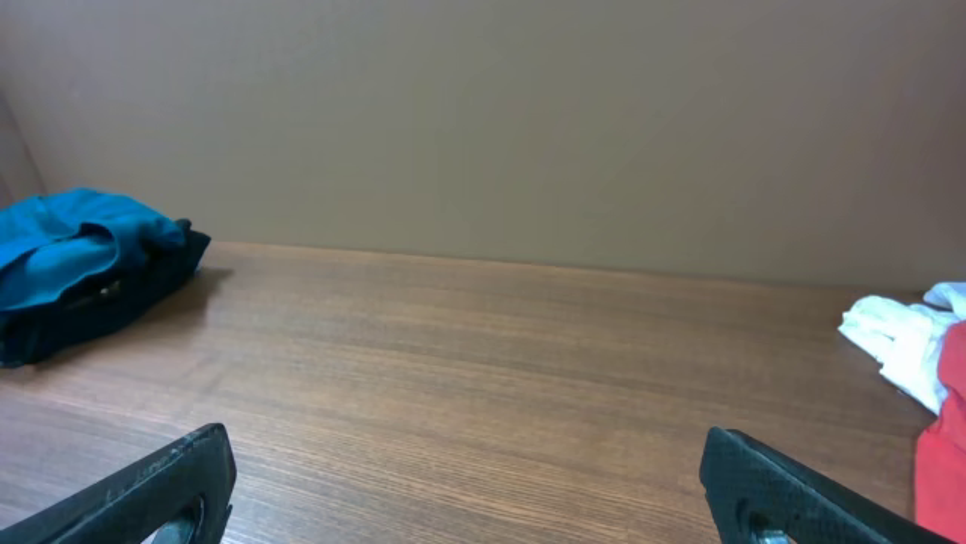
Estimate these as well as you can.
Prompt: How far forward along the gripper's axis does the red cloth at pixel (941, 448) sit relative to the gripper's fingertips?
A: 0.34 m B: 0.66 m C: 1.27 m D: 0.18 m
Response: D

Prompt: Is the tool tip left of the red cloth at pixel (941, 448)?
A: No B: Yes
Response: B

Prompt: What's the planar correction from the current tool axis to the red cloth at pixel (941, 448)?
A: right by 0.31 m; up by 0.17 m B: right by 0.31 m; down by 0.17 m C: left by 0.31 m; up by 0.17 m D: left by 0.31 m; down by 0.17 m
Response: B

